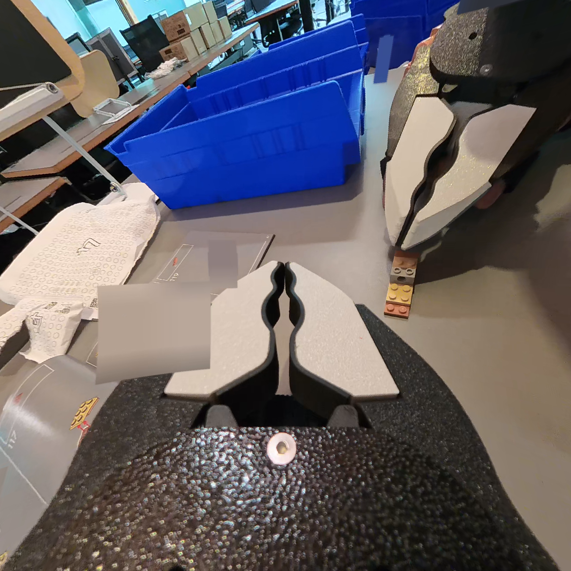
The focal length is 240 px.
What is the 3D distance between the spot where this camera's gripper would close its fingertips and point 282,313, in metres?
0.069

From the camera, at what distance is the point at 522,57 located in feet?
0.418

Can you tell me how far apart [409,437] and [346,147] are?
254 millimetres

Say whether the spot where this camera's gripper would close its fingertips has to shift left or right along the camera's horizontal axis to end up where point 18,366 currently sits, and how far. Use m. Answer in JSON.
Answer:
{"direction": "left", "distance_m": 0.287}

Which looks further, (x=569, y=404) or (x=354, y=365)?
(x=569, y=404)

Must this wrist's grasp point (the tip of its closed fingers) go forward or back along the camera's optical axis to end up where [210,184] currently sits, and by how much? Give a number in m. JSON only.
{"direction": "forward", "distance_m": 0.169}

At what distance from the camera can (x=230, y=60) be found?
216.7 centimetres

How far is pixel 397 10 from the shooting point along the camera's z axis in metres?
0.535

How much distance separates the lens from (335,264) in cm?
21.5

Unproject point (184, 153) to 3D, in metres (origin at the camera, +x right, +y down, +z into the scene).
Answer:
(-0.116, -0.152, 0.276)

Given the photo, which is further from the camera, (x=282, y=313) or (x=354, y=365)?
(x=282, y=313)

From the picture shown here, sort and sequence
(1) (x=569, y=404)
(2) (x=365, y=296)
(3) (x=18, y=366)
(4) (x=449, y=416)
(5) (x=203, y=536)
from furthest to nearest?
1. (3) (x=18, y=366)
2. (2) (x=365, y=296)
3. (1) (x=569, y=404)
4. (4) (x=449, y=416)
5. (5) (x=203, y=536)

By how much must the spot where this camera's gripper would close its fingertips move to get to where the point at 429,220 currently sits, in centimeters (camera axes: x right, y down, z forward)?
(9.0, -2.9, 0.7)

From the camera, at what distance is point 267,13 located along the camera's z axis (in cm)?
285.1

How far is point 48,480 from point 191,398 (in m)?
0.170

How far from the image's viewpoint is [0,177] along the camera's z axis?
1625 millimetres

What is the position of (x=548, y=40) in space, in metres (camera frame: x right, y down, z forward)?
(0.135, -0.125, 0.123)

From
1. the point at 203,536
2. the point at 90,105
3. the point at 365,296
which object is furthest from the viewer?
the point at 90,105

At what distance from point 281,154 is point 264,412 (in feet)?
0.807

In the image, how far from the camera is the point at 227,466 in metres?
0.046

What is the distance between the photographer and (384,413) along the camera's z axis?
0.194 ft

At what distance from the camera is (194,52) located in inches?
82.80

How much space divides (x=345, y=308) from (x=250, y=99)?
44.1 centimetres

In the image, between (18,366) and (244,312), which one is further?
(18,366)

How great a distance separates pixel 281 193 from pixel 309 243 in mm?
104

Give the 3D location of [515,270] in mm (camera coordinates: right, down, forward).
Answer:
(159, -10, 166)
